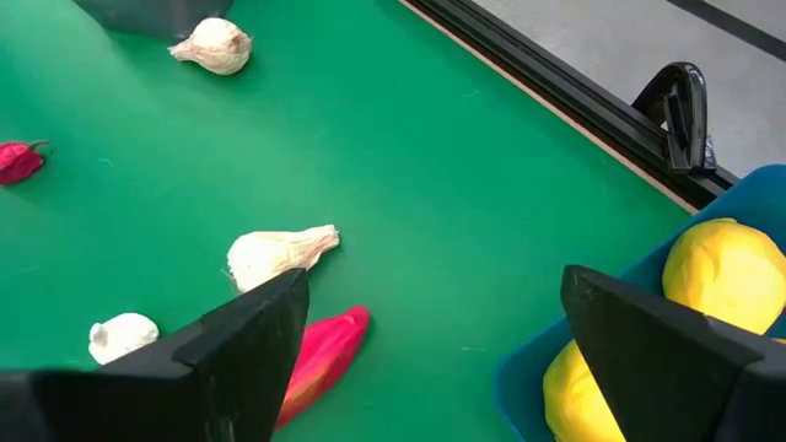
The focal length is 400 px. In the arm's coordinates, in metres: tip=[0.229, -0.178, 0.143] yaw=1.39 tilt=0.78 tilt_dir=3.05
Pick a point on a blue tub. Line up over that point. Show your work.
Blue tub: at (522, 376)
Where the gripper would land: (432, 347)
Offset right in the image ≈ 0.051 m
Offset up in the image ≈ -0.016 m
Image right, in the arm's axes = (cos(yaw), sin(yaw)) = (cos(1.39), sin(1.39)) = (0.180, 0.984)
Image up, in the arm's axes = (-sin(yaw), cos(yaw)) = (-0.984, 0.180)
Move = offset right · image right + offset up · image up = 0.051 · (0.180, 0.984) + (-0.016) · (-0.984, 0.180) = (0.025, 0.047) m
Target = tip + move = (0.229, -0.178) + (0.025, 0.047) = (0.254, -0.131) m
Distance to move = √(0.025² + 0.047²) = 0.053 m
Lined up before the move (within 0.02 m)? 0.053 ≥ 0.02, so no
